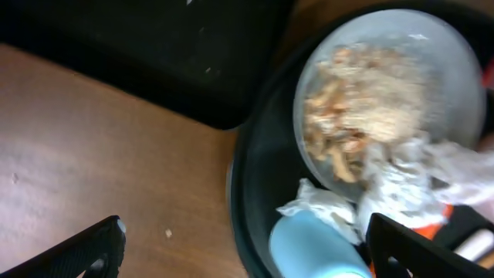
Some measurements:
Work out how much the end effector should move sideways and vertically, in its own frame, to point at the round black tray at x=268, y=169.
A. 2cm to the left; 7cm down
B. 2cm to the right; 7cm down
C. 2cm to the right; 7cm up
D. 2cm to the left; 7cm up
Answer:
B. 2cm to the right; 7cm down
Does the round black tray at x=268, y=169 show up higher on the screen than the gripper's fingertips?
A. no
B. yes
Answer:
B. yes
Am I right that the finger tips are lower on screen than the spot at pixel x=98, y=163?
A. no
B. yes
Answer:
B. yes
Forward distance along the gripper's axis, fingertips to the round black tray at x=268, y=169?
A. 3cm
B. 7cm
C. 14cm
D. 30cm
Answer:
C. 14cm
